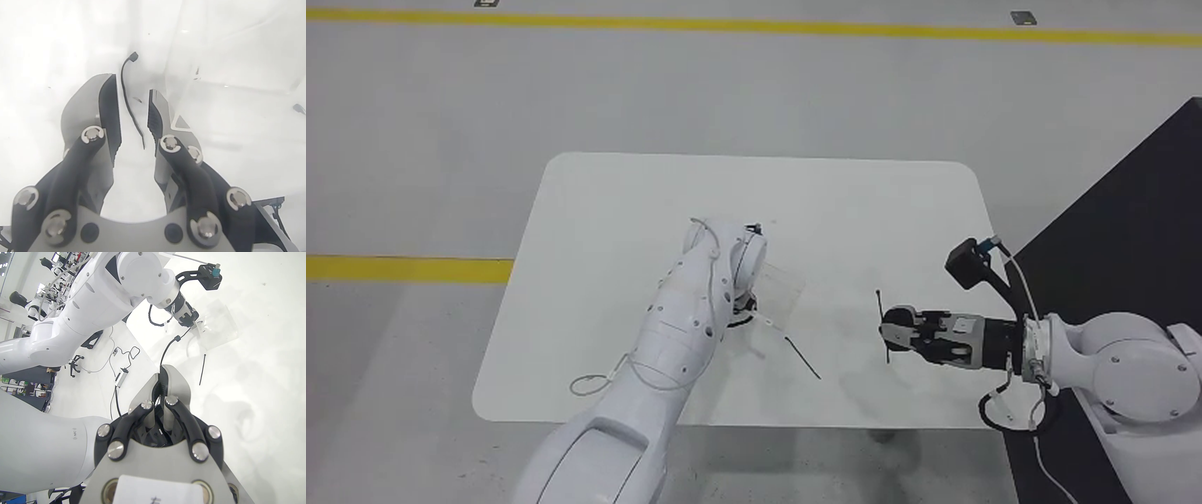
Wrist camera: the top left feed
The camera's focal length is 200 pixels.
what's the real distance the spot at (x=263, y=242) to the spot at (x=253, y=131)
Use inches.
20.3 inches.
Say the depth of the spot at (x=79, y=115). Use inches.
3.3 inches.
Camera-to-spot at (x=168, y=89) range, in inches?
5.3 inches.
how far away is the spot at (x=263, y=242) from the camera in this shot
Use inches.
21.6 inches.
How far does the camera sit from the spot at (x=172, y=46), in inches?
4.4 inches.
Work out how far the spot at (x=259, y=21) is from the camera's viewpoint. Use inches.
4.0 inches.
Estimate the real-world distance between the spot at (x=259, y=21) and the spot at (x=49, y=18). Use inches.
4.5 inches.
